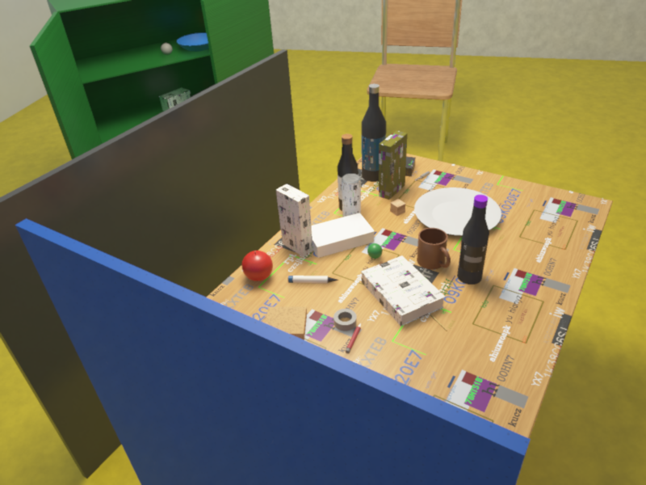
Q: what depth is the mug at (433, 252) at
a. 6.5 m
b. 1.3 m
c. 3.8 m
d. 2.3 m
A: b
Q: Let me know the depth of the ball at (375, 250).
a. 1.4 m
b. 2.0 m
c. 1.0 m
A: a
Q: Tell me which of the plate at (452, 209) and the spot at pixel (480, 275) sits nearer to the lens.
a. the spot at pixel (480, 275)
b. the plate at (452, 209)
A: a
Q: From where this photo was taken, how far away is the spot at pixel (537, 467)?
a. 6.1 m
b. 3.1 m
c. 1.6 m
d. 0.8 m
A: c
